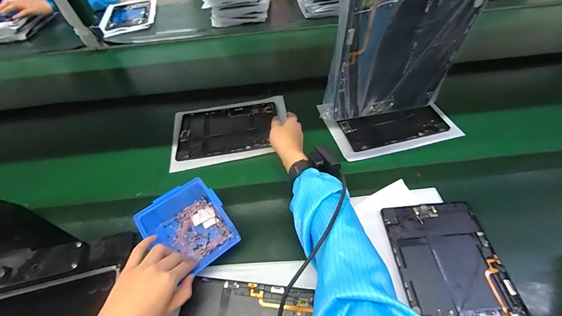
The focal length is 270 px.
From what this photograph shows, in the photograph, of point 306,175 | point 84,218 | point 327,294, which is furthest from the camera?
point 84,218

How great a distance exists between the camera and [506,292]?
0.391 metres

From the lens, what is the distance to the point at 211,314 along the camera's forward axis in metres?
0.407

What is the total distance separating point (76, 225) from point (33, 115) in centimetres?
44.1

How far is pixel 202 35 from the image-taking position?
3.230 ft

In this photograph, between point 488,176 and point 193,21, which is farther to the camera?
point 193,21

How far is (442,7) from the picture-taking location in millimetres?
293

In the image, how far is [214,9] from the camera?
3.183ft

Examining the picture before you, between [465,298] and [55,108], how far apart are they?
101.4cm

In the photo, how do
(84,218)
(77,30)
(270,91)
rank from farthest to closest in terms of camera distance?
1. (77,30)
2. (270,91)
3. (84,218)

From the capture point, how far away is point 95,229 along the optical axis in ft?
1.651

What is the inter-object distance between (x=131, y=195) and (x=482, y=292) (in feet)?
2.072

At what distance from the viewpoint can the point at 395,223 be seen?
468 mm

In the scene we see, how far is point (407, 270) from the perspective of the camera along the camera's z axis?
1.387 feet

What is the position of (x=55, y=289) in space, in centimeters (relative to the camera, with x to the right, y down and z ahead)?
(-35.4, 20.7, 42.3)

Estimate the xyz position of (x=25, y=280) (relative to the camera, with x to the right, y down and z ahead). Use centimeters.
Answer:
(-33.8, 16.2, 35.7)

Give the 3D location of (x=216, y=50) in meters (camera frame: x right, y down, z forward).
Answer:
(-0.221, -0.366, 0.920)

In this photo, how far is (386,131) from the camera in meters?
0.616

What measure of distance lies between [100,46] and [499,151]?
119.3 centimetres

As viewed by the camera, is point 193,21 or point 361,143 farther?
point 193,21

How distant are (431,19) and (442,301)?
1.254 ft

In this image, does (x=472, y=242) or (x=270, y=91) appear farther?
(x=270, y=91)

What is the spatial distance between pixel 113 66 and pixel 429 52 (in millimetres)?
909
